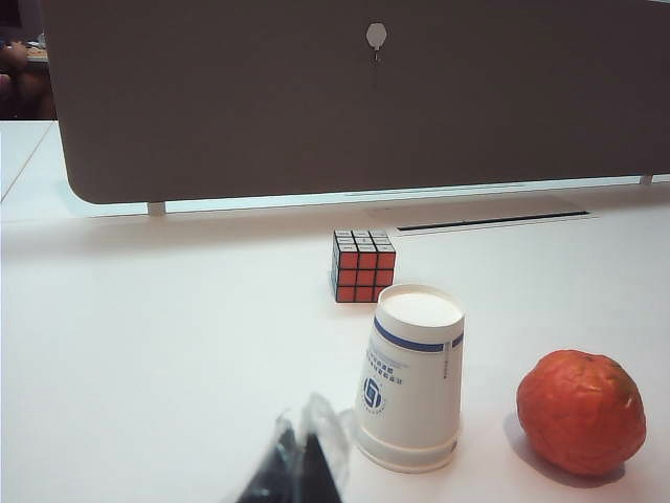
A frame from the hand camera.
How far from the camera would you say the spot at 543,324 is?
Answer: 475 mm
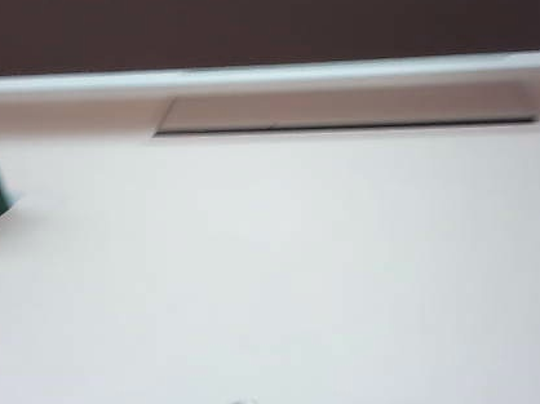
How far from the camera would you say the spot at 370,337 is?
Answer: 349 mm
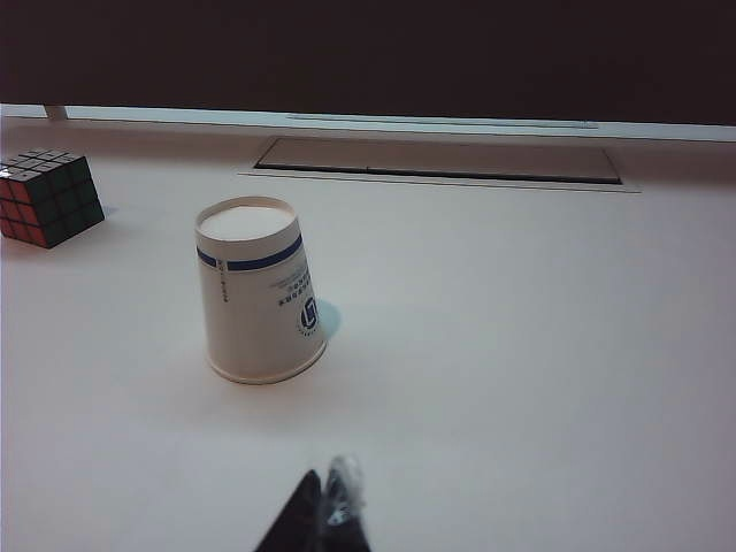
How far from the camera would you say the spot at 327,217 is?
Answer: 463 mm
